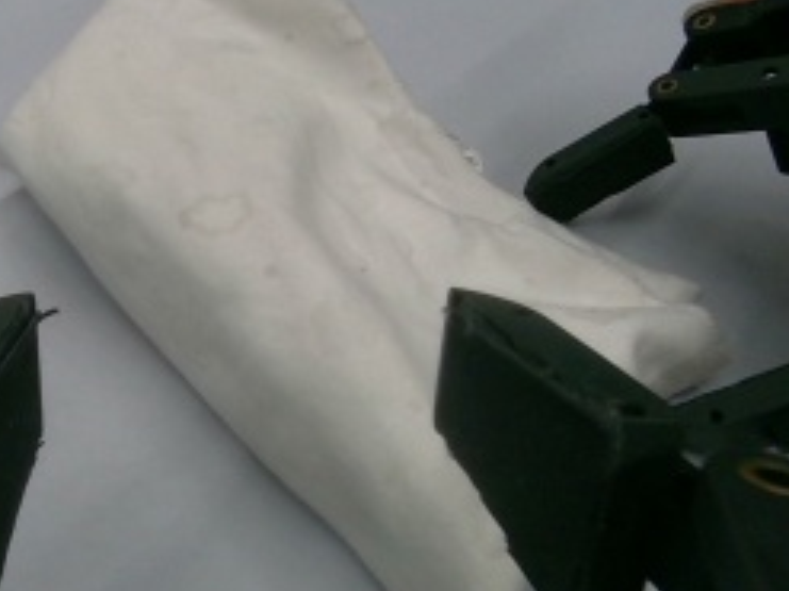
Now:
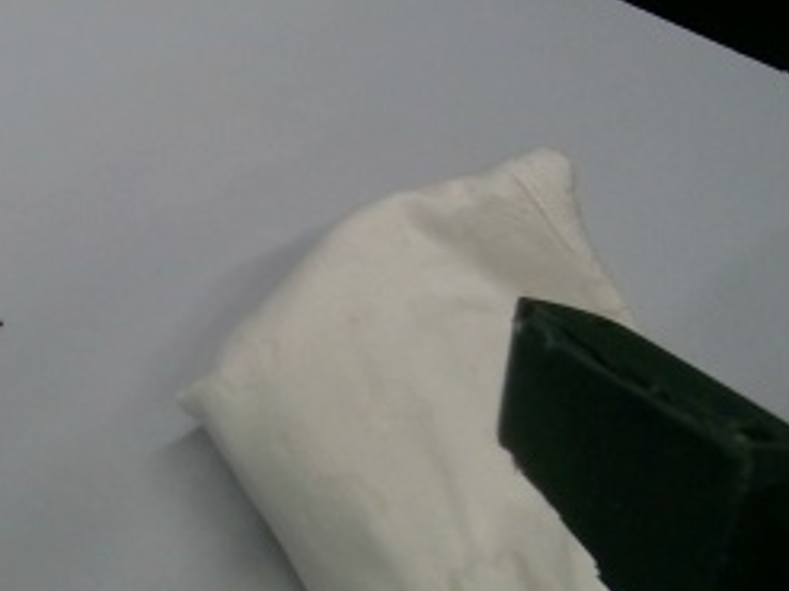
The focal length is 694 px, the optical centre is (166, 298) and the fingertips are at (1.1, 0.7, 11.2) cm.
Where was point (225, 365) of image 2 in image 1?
[19, 110]
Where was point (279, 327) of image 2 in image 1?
[65, 72]
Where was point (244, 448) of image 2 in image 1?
[54, 189]
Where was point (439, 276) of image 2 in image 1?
[208, 26]
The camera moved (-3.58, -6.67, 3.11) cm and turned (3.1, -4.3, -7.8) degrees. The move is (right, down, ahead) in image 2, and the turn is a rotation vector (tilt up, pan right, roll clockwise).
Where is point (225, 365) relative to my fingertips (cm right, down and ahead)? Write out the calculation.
In image 1: (19, 110)
Lens distortion: small
With the camera's turn undone = (19, 110) rotated by (-3.1, 4.3, 7.8) degrees = (98, 137)
Parallax in y = 137 - 365 = -228 px
Pixels from centre = 137 - 298 = -161 px
Depth = (focal length * move down - pixels from centre * move ahead) / parallax = (694 * (-6.67) - (-161) * 3.11) / (-228) = (-4628.98 - (-500.71)) / (-228) = -4128.27 / (-228) = 18.1 cm
Right of the camera = (x - centre x) * depth / focal length = (225 - 166) * 18.1 / 694 = 1.5 cm
Down from the camera = (y - centre y) * depth / focal length = (365 - 298) * 18.1 / 694 = 1.7 cm
Offset = (right, down, depth) - fingertips = (1.5, 1.7, 18.1) - (1.1, 0.7, 11.2) = (0.4, 1.0, 6.9) cm
If I closed now, would that point be between the fingertips? no
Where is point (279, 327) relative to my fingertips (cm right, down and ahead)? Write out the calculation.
In image 1: (65, 72)
Lens distortion: small
With the camera's turn undone = (65, 72) rotated by (-3.1, 4.3, 7.8) degrees = (147, 106)
Parallax in y = 106 - 327 = -221 px
Pixels from centre = 106 - 298 = -192 px
Depth = (focal length * move down - pixels from centre * move ahead) / parallax = (694 * (-6.67) - (-192) * 3.11) / (-221) = (-4628.98 - (-597.12)) / (-221) = -4031.86 / (-221) = 18.2 cm
Right of the camera = (x - centre x) * depth / focal length = (279 - 166) * 18.2 / 694 = 3.0 cm
Down from the camera = (y - centre y) * depth / focal length = (327 - 298) * 18.2 / 694 = 0.8 cm
Offset = (right, down, depth) - fingertips = (3.0, 0.8, 18.2) - (1.1, 0.7, 11.2) = (1.9, 0.1, 7.0) cm
If I closed now, would that point be between the fingertips? no
